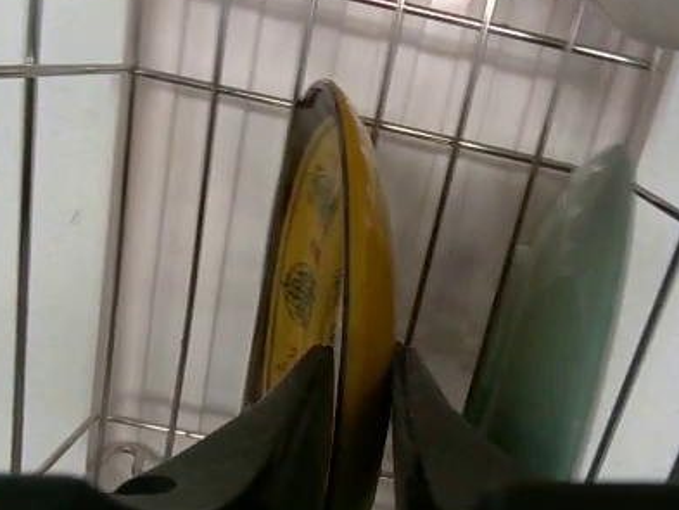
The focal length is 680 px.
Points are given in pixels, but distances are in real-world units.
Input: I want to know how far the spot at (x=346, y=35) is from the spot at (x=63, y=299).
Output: 16.5 cm.
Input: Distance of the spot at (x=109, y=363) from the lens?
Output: 29.6 cm.
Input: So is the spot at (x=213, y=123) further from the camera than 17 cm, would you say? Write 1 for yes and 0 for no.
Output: 1
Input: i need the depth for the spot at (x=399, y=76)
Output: 24.7 cm.
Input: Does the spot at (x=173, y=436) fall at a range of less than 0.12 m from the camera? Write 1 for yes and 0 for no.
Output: 0
